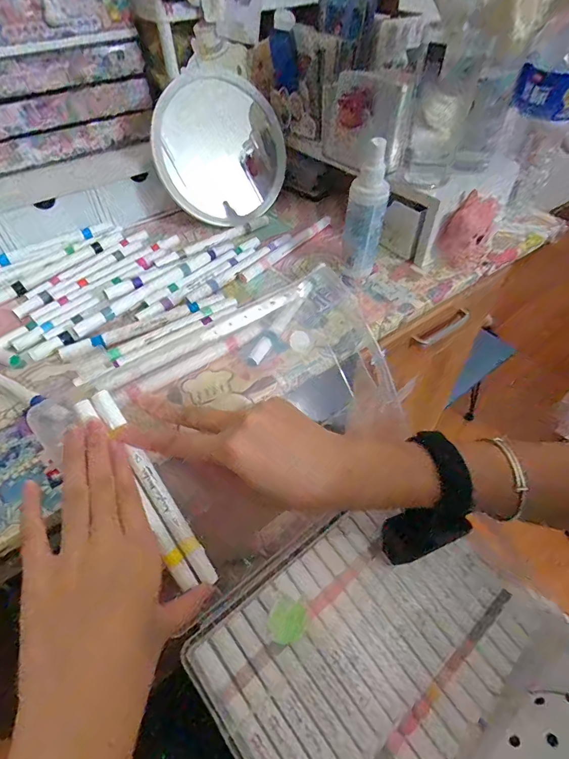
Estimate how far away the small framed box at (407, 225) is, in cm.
44.2
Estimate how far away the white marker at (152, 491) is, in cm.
29.2
